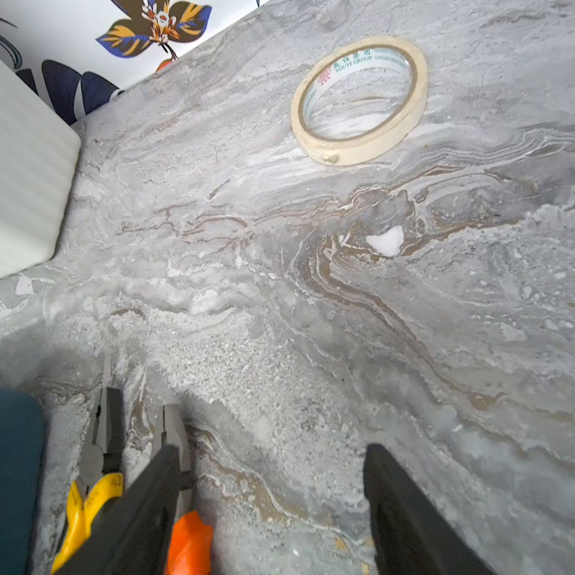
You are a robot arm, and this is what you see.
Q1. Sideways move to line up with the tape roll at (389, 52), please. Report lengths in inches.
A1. 3 inches right

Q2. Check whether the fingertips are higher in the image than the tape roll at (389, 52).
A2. No

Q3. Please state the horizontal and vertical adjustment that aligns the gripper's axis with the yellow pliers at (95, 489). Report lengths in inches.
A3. 4 inches left, 4 inches down

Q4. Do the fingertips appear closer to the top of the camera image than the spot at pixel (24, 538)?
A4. Yes

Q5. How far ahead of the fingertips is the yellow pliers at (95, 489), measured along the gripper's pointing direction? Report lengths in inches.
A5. 2 inches

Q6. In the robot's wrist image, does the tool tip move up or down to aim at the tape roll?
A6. Up

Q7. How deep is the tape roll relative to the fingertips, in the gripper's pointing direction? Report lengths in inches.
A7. 9 inches

